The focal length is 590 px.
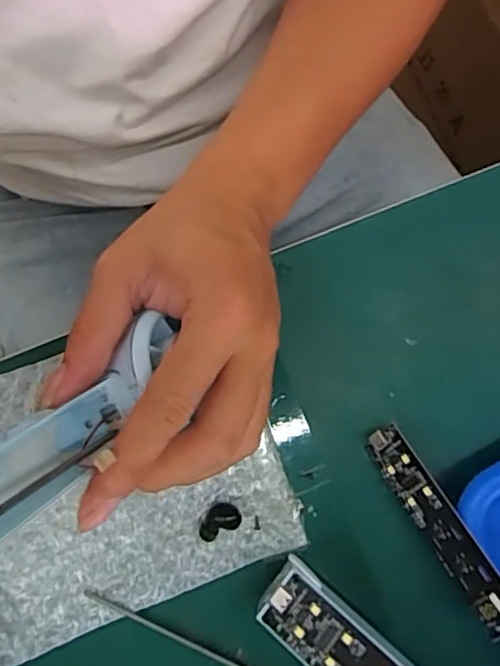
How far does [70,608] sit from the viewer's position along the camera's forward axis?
291mm

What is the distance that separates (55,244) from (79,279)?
0.107 ft

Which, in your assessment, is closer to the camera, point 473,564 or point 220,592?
point 473,564

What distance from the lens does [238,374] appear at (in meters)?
0.228

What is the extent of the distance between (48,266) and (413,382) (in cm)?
28.6

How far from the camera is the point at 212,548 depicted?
0.292m

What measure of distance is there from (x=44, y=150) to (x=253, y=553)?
9.70 inches

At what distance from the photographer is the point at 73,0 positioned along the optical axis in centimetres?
26.8

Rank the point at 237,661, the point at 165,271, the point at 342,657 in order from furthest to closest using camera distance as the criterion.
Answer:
1. the point at 237,661
2. the point at 342,657
3. the point at 165,271

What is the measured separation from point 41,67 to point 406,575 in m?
0.310

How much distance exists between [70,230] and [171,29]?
0.199 m

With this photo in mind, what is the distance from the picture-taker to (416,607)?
0.298 metres

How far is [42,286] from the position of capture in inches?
17.75

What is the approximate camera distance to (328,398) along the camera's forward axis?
0.303m

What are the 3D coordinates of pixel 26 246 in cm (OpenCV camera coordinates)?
(-16.9, -6.6, 44.3)

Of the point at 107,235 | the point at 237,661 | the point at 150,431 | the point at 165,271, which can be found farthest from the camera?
the point at 107,235

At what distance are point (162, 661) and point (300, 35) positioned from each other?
1.006 ft

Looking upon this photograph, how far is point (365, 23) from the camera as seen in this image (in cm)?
28.8

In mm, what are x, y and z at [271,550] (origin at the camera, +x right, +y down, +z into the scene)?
(10, 101, 296)

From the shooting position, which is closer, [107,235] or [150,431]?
[150,431]

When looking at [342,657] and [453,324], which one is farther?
[453,324]

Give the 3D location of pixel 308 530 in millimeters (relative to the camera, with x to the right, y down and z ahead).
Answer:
(28, 92, 298)

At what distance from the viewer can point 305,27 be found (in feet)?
0.946
